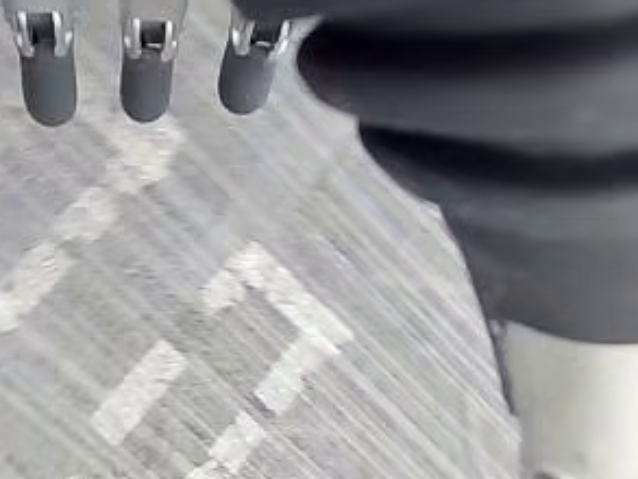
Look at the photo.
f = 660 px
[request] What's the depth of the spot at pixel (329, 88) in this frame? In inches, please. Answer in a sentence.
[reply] The spot at pixel (329, 88) lies at roughly 3 in from the camera.
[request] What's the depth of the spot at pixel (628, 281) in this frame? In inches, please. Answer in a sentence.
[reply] The spot at pixel (628, 281) lies at roughly 3 in from the camera.
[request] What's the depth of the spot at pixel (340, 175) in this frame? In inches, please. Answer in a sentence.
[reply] The spot at pixel (340, 175) lies at roughly 30 in from the camera.
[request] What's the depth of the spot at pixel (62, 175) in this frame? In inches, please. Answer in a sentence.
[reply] The spot at pixel (62, 175) lies at roughly 23 in from the camera.
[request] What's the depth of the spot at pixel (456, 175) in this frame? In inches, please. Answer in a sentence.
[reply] The spot at pixel (456, 175) lies at roughly 3 in from the camera.
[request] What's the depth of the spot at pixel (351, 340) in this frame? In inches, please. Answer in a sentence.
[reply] The spot at pixel (351, 340) lies at roughly 30 in from the camera.
